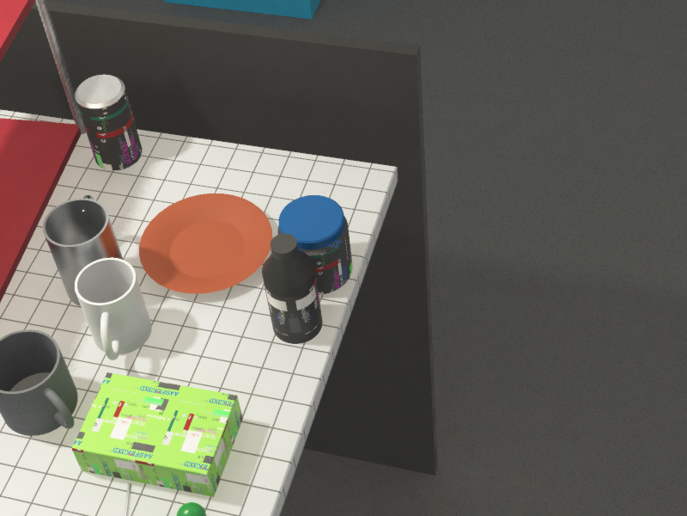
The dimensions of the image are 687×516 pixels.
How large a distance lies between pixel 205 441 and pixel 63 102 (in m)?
0.752

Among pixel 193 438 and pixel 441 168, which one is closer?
pixel 193 438

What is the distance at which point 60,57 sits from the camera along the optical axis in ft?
5.386

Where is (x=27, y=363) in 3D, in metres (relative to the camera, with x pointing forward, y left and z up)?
(1.448, 0.370, -0.123)

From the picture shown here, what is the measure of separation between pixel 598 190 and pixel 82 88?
155.4 centimetres

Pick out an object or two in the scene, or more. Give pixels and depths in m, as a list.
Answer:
- jar (320, 238): 1.444 m
- plate (205, 243): 1.582 m

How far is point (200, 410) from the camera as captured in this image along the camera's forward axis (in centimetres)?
136.0

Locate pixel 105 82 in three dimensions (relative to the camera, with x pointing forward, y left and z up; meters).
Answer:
(1.626, 0.314, 0.231)

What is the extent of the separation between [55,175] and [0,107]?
31.9 centimetres

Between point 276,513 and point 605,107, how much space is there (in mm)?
1961

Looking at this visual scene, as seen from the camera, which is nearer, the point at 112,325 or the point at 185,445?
the point at 185,445

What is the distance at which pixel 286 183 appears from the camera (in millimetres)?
1648

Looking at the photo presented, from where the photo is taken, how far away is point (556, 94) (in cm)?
308.9

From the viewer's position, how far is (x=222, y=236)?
158.9cm

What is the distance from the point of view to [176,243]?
1.586 metres

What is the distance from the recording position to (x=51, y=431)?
1415mm

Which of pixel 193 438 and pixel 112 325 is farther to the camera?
pixel 112 325

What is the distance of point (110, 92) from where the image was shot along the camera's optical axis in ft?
5.286
